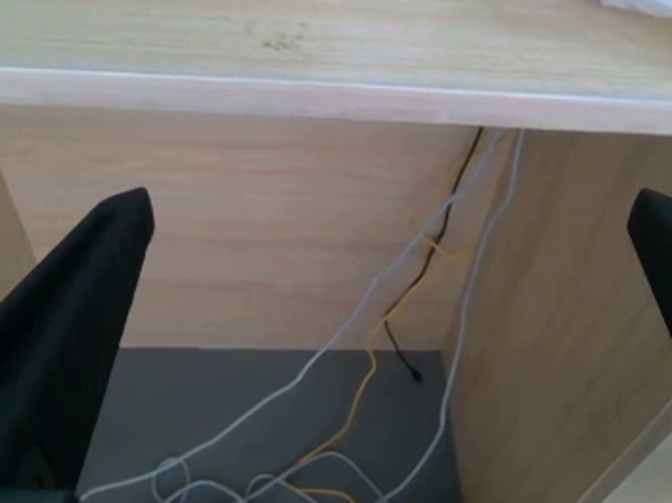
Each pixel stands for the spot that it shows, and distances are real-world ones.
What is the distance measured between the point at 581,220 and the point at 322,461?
662 millimetres

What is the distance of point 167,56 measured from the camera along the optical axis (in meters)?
0.279

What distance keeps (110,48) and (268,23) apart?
0.074m

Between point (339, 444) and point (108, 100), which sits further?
point (339, 444)

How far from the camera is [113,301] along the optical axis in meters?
0.111

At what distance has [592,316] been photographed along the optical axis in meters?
0.652

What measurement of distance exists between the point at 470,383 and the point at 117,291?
3.322ft

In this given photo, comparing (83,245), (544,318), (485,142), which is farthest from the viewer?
(485,142)

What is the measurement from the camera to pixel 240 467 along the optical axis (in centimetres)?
109.8

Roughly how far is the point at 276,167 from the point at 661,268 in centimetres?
81.6

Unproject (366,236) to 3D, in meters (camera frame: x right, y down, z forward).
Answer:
(0.049, -0.024, 1.023)

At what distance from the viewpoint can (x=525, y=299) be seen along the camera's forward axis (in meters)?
0.827

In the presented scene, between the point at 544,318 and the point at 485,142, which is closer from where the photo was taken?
the point at 544,318

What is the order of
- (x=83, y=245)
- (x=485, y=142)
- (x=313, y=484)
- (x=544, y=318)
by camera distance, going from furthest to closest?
1. (x=313, y=484)
2. (x=485, y=142)
3. (x=544, y=318)
4. (x=83, y=245)

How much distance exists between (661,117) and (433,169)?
63.0 centimetres

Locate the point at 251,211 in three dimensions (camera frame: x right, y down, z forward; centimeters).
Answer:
(-13.1, -6.1, 97.7)

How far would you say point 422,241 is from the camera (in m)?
1.033

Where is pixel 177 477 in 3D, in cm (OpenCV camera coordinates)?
(-27.0, 38.4, 108.2)

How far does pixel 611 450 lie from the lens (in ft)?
2.018

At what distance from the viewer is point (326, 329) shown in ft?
3.978

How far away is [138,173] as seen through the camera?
0.912m

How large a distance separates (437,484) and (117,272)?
1097 millimetres

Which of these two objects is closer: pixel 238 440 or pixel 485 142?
pixel 485 142
